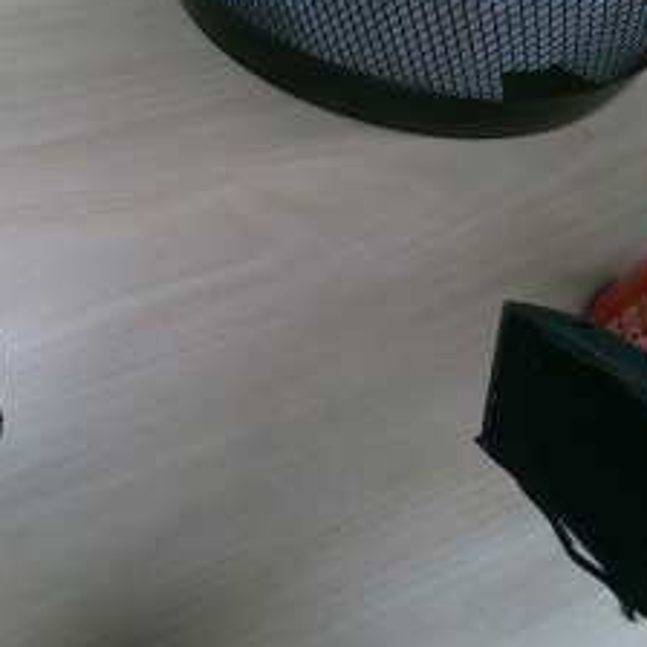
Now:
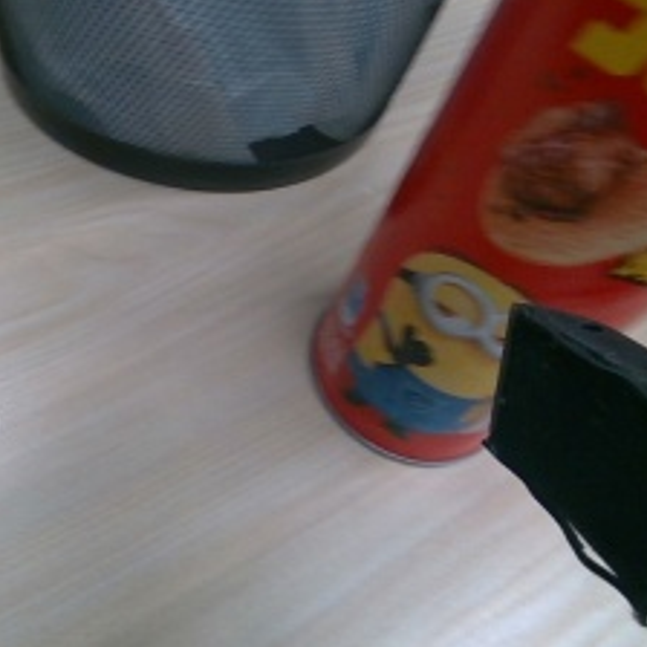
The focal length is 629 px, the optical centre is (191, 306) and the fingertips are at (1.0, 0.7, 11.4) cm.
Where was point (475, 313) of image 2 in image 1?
out of view
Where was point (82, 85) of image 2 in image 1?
out of view
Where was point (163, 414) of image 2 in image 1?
[384, 413]
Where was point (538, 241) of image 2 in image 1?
out of view
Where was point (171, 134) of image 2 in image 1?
[401, 56]
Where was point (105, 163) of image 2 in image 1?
[300, 93]
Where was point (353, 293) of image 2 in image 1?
out of view
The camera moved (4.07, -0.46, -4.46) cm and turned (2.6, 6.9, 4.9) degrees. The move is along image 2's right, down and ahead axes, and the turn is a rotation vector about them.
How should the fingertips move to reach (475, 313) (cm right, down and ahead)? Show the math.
Same point in image 1: out of view, so can't triangulate
Estimated depth: about 14.3 cm
Right of the camera = (x - centre x) * depth / focal length = (475 - 191) * 14.3 / 629 = 6.5 cm
Down from the camera = (y - centre y) * depth / focal length = (313 - 306) * 14.3 / 629 = 0.2 cm
From the fingertips = (right, down, depth) - fingertips = (6.5, 0.2, 14.3) - (1.0, 0.7, 11.4) = (5.5, -0.5, 2.9) cm
Between the fingers? no
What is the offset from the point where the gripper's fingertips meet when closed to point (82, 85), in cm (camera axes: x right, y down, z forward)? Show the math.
Same point in image 1: out of view, so can't triangulate
Estimated depth: about 23.2 cm
Right of the camera = (x - centre x) * depth / focal length = (82 - 191) * 23.2 / 629 = -4.0 cm
Down from the camera = (y - centre y) * depth / focal length = (85 - 306) * 23.2 / 629 = -8.2 cm
From the fingertips = (right, down, depth) - fingertips = (-4.0, -8.2, 23.2) - (1.0, 0.7, 11.4) = (-5.0, -8.9, 11.8) cm
Between the fingers? no
